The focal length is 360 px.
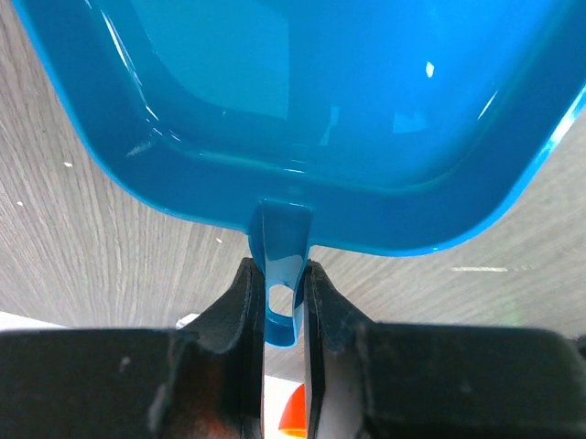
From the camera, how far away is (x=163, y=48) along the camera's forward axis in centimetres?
9.7

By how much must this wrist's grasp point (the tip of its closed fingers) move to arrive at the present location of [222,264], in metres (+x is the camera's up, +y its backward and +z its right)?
(-0.006, -0.052, -0.036)

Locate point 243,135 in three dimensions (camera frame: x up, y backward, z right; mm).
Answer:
(27, -115, -16)

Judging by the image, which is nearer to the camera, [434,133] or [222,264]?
[434,133]

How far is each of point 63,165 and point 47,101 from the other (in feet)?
0.117

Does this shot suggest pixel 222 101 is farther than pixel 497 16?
Yes

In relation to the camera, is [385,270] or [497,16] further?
[385,270]

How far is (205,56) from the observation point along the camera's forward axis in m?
0.097

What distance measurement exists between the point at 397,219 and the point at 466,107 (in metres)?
0.035

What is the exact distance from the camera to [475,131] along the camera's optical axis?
97mm

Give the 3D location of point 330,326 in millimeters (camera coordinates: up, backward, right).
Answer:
(-23, -78, 8)

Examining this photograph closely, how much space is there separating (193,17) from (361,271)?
13.7 centimetres

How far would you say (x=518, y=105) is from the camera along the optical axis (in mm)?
84

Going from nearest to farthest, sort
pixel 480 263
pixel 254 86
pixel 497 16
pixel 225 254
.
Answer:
1. pixel 497 16
2. pixel 254 86
3. pixel 480 263
4. pixel 225 254

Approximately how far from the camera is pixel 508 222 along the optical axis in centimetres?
13.8

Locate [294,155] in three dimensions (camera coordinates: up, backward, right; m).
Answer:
(0.021, -0.116, 0.000)

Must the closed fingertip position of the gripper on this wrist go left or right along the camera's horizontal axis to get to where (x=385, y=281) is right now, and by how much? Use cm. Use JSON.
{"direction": "right", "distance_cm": 5.2}

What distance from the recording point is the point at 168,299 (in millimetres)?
258

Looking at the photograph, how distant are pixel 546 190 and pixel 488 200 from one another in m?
0.050

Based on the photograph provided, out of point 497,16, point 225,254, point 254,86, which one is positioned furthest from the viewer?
point 225,254

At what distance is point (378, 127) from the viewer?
0.104 meters

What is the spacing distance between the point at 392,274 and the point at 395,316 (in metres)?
0.057

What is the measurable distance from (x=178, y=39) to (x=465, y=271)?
15.5 cm

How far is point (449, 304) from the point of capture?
20.3 centimetres

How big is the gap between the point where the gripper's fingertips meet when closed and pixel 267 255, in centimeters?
2.6

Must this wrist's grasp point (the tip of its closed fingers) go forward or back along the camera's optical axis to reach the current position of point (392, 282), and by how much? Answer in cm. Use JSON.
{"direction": "forward", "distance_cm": 4.2}

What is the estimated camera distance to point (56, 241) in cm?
20.8
